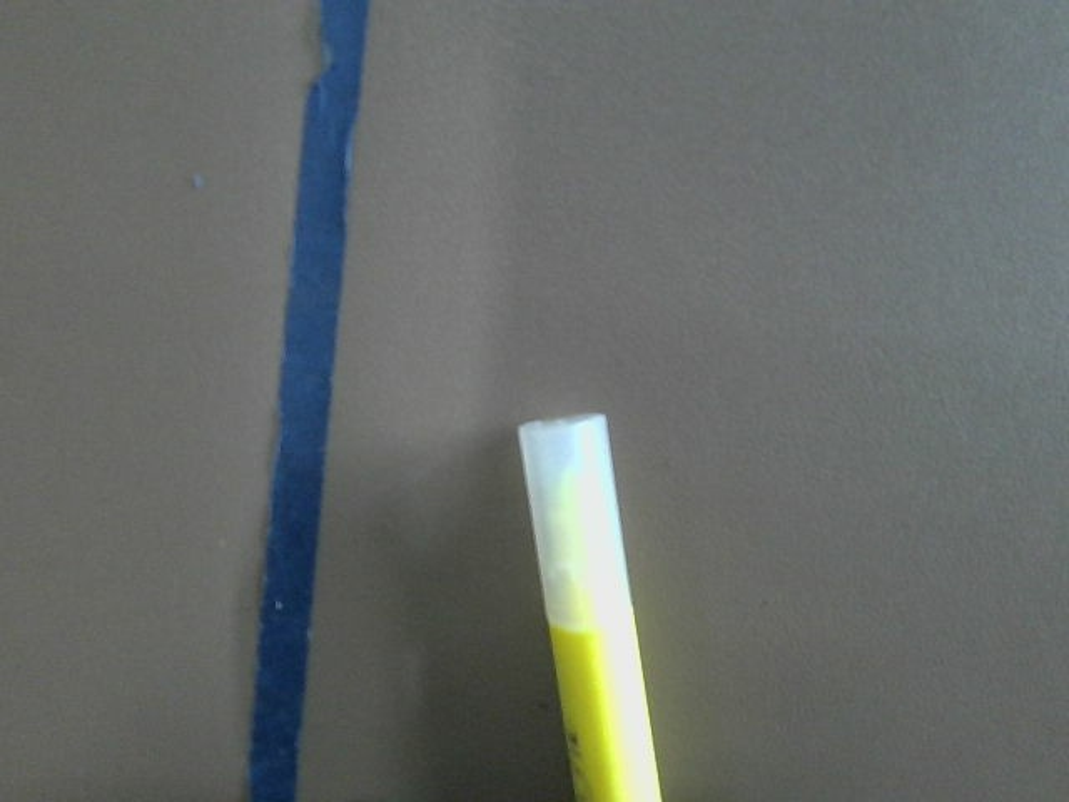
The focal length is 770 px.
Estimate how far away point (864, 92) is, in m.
0.138
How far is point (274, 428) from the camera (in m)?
0.146
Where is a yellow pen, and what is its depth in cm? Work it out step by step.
Pixel: (565, 450)
Edges: (549, 618), (630, 606)
Size in the image = sqrt((630 - 549)**2 + (618 - 606)**2) = 82 px
True size ~ 1.4 cm
Depth = focal length * true size / size in the image = 770 * 1.4 / 82 = 13.1 cm
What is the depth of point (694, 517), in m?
0.144
